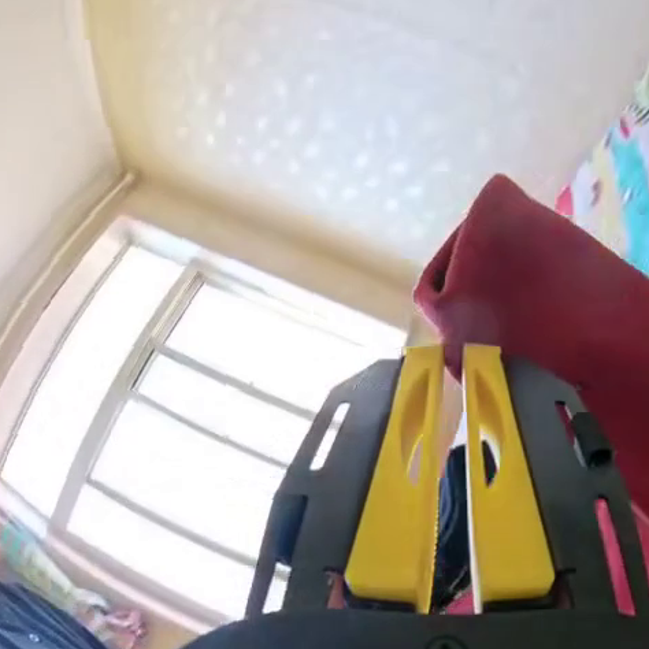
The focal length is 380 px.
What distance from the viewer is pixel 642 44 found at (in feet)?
1.820

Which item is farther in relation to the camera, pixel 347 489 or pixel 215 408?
pixel 215 408

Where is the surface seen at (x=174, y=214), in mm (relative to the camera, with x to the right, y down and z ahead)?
(-773, -546, 1885)

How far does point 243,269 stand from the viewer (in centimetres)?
181.3

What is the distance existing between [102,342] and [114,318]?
0.452ft

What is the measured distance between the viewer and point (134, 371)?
5.709 ft

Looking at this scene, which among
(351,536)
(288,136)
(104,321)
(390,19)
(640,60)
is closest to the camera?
(351,536)

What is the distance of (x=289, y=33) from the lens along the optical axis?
40.30 inches

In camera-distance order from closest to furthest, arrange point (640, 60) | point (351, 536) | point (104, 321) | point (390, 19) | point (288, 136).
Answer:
point (351, 536), point (640, 60), point (390, 19), point (288, 136), point (104, 321)

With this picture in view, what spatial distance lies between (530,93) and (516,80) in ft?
0.180

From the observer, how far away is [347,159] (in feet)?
4.442

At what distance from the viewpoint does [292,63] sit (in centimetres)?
111.3

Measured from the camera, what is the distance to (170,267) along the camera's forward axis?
2020 millimetres

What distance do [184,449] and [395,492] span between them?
1.741m

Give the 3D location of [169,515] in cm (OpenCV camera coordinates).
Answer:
(-70.2, 76.1, 147.4)

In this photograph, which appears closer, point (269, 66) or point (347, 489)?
point (347, 489)

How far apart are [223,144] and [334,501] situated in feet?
5.612

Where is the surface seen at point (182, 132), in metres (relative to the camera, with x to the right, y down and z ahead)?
(-0.655, -0.816, 1.556)

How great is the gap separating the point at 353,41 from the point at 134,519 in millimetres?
1893

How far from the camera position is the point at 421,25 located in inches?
33.17

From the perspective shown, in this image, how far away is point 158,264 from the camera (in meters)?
2.026

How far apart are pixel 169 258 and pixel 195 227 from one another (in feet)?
0.920

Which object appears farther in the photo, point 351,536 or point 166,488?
point 166,488
